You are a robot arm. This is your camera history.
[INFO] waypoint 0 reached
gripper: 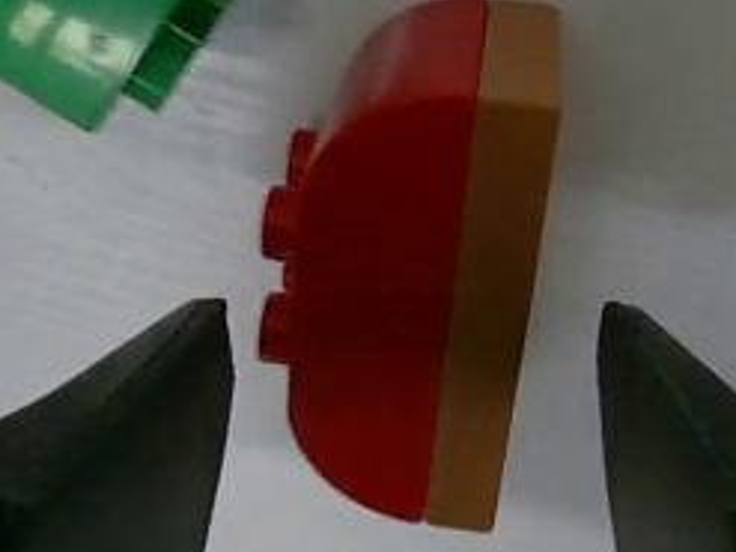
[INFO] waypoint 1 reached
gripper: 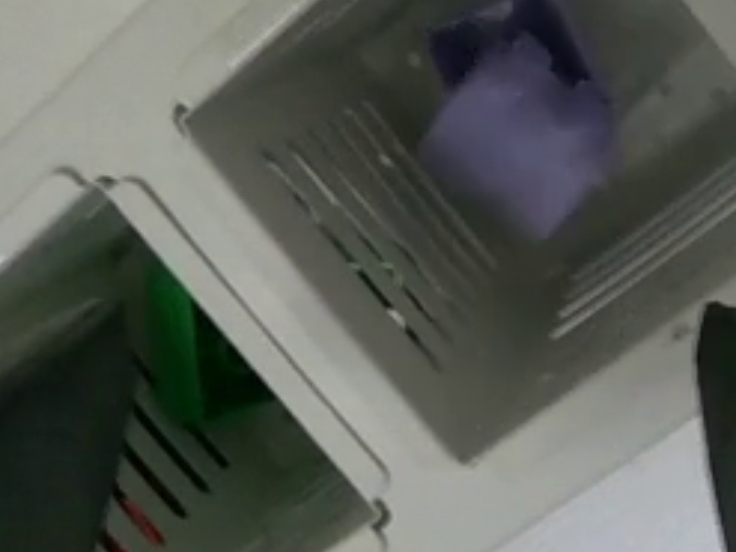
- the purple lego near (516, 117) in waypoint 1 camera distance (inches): 10.6
